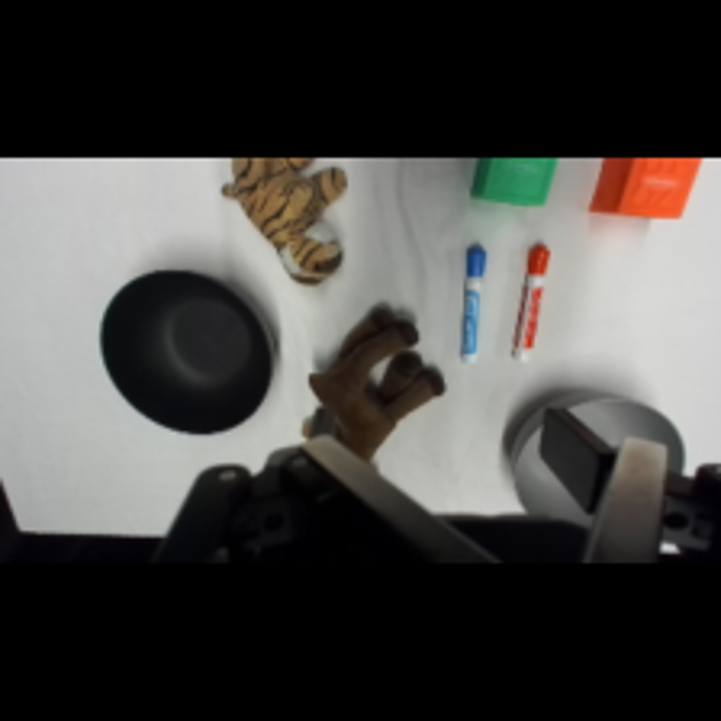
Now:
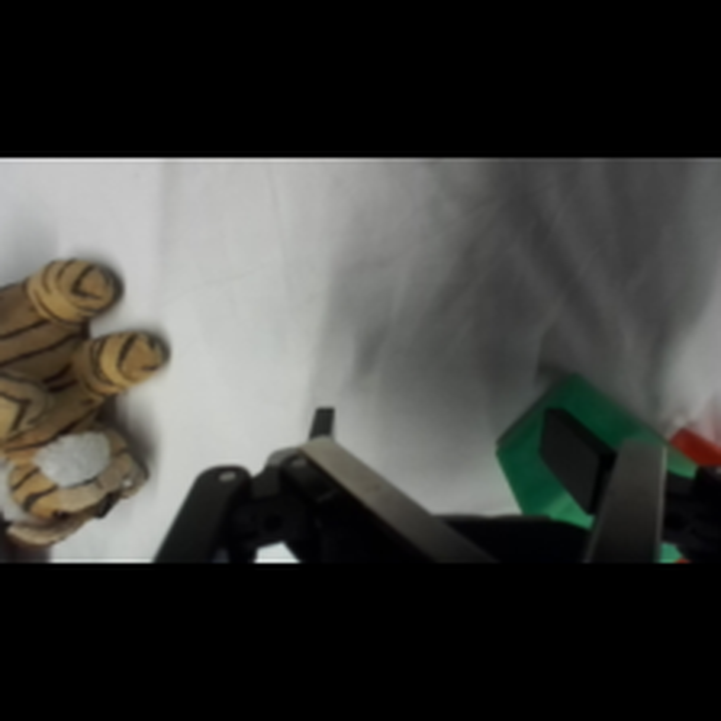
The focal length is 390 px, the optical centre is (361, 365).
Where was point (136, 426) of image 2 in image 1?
[335, 233]
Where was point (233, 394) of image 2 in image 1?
[390, 197]
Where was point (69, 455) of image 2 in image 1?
[324, 234]
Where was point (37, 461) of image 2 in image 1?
[311, 238]
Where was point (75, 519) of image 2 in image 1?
[331, 271]
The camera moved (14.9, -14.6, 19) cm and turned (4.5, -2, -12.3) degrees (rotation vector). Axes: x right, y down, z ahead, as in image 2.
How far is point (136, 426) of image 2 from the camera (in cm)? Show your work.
Same point in image 1: (335, 233)
Lens distortion: small
With the camera's turn undone = (335, 233) rotated by (-4.5, 2, 12.3) degrees = (374, 265)
Shift in x = 374 - 136 = 238 px
Pixels from centre = 374 - 361 = 13 px
Depth = (focal length × move right - pixels from centre × move ahead) / shift = (390 × 14.9 - 13 × 19) / 238 = (5811 - 247) / 238 = 5564 / 238 = 23.4 cm
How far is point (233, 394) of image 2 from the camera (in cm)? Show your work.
Same point in image 1: (390, 197)
Lens distortion: small
With the camera's turn undone = (390, 197) rotated by (-4.5, 2, 12.3) degrees = (434, 242)
Shift in x = 434 - 233 = 201 px
Pixels from centre = 434 - 361 = 73 px
Depth = (focal length × move right - pixels from centre × move ahead) / shift = (390 × 14.9 - 73 × 19) / 201 = (5811 - 1387) / 201 = 4424 / 201 = 22.0 cm
